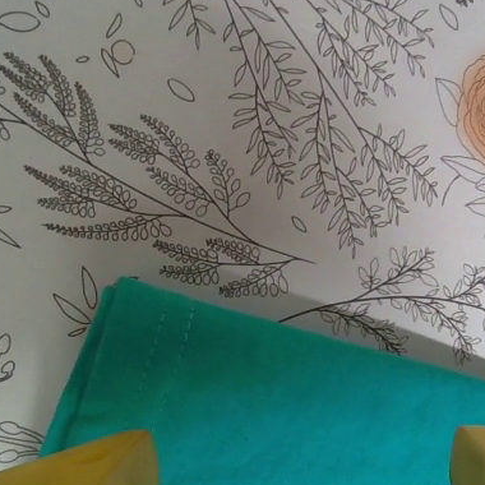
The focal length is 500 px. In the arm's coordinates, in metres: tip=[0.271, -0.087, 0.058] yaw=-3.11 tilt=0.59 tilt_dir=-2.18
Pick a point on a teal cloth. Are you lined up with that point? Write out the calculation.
Teal cloth: at (304, 443)
Going straight down, the gripper lands at: (246, 401)
Gap right in the image ~ 0.017 m
Gap up in the image ~ -0.014 m
Image right, in the arm's axes = (cos(yaw), sin(yaw)) = (cos(-3.11), sin(-3.11)) = (-1.000, -0.032)
Image up, in the arm's axes = (-sin(yaw), cos(yaw)) = (0.032, -1.000)
Move = gap right * image right + gap up * image up = 0.017 * (-1.000, -0.032) + (-0.014) * (0.032, -1.000) = (-0.017, 0.013) m
Target = tip + move = (0.271, -0.087) + (-0.017, 0.013) = (0.254, -0.074) m
Distance to move = sqrt((-0.017)**2 + 0.013**2) = 0.021 m
Lined up (within 0.02 m)? 0.021 >= 0.02, so no
